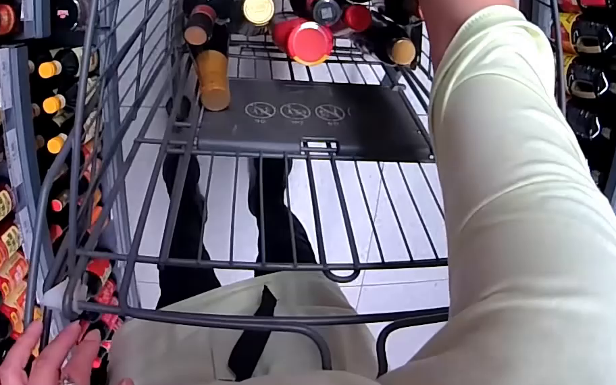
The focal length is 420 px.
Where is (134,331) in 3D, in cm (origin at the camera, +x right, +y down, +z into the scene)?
(-27.2, 23.9, 61.2)

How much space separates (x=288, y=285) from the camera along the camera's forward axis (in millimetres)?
647

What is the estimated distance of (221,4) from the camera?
0.49m

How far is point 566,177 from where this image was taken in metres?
0.17

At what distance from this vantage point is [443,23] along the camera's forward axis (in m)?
0.27

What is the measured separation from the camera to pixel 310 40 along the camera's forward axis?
1.471ft

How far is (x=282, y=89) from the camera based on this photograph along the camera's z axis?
516mm

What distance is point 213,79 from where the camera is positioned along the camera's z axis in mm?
449

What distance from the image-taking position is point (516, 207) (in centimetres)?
17.7

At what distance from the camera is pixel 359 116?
1.580ft
